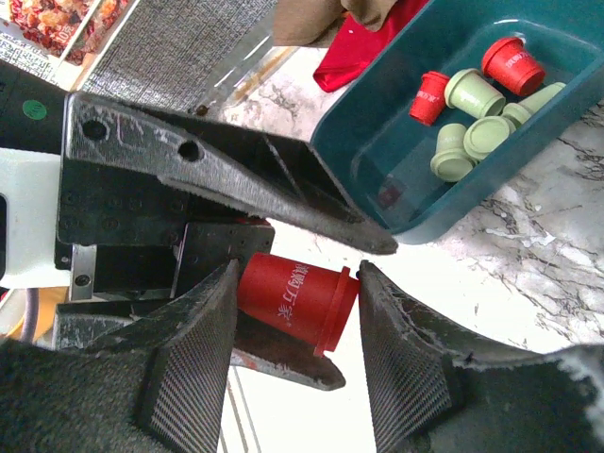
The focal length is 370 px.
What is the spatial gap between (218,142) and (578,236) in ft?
0.827

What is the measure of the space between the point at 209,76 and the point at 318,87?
0.829ft

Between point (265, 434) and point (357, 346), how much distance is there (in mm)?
340

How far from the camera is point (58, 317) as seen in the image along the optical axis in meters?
0.146

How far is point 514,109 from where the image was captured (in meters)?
0.278

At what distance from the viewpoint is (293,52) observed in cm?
55.4

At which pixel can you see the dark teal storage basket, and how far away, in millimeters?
[377, 142], 392 millimeters

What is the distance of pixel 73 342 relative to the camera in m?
0.150

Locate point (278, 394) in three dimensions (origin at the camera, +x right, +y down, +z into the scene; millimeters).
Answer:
(-26, 168, 374)

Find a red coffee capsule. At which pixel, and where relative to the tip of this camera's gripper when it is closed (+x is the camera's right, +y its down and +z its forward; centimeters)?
(288,293), offset (0.0, 0.5, -1.9)

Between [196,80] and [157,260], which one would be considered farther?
[196,80]

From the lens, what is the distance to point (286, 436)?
352mm

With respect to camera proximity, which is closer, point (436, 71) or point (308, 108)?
point (436, 71)

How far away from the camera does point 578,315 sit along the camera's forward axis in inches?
9.50

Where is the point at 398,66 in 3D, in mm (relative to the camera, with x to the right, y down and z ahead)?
(91, -155, 353)

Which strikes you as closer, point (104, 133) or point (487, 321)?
point (104, 133)

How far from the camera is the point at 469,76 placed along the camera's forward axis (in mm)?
313

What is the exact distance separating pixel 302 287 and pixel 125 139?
0.079 metres

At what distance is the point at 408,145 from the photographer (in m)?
0.368
